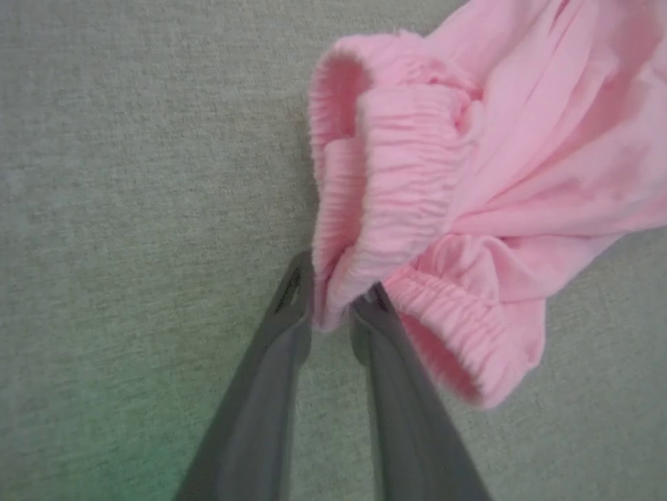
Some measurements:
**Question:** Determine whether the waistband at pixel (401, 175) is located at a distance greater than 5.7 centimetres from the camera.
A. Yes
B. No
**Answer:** A.

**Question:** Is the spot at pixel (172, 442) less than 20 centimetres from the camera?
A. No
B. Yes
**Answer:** B.

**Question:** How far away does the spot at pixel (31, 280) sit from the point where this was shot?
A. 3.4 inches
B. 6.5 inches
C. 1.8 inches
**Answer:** A.

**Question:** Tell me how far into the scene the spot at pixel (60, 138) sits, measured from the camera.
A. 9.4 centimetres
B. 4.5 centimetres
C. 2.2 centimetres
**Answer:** A.

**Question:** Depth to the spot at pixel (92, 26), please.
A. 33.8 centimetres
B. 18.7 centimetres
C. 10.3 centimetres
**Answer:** C.

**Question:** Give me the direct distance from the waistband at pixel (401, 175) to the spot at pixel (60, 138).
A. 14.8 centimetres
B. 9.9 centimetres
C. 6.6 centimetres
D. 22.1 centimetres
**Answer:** B.

